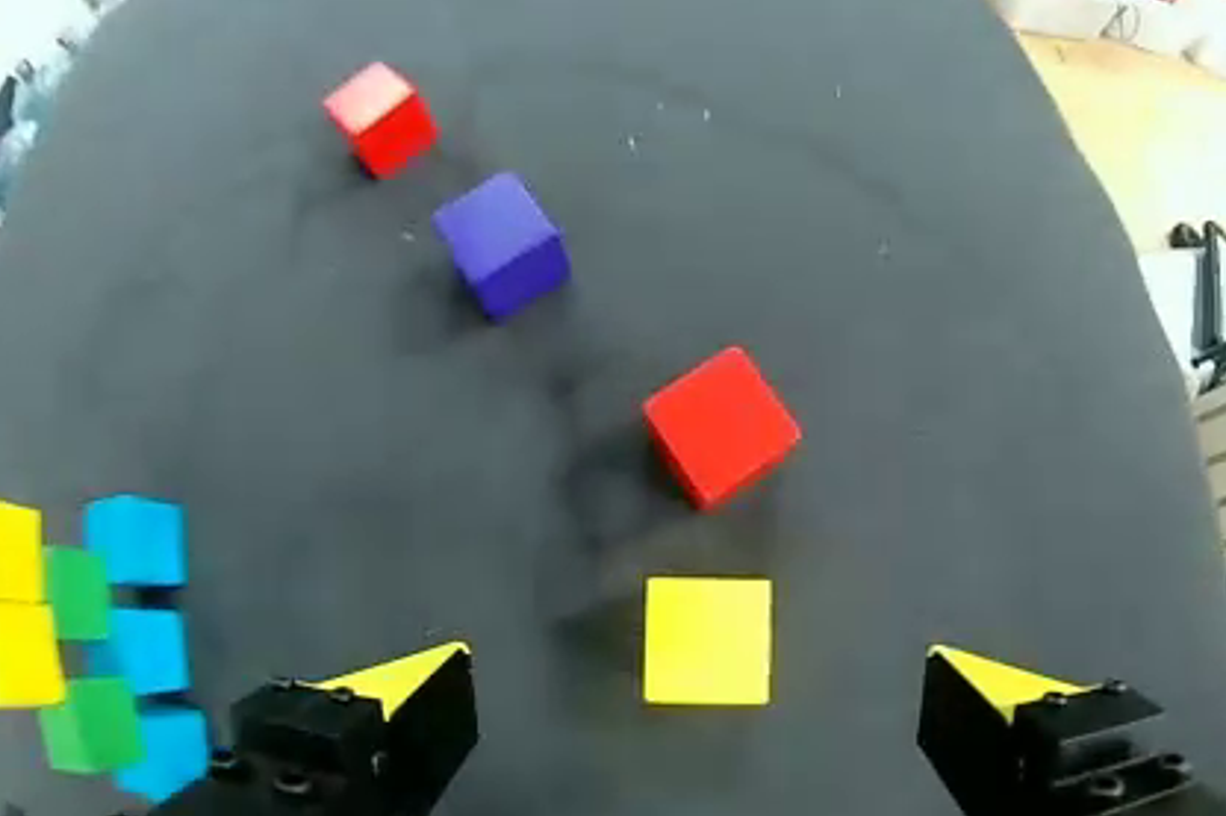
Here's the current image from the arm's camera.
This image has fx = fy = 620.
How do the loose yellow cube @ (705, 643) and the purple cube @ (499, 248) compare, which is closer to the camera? The closer one is the loose yellow cube.
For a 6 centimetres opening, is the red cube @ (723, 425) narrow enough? Yes.
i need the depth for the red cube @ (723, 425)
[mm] It's about 154 millimetres away.
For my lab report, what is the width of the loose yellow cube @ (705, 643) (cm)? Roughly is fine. roughly 3 centimetres
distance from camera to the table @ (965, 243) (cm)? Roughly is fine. Its depth is about 21 centimetres.
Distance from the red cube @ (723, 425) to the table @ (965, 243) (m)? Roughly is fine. roughly 0.13 metres
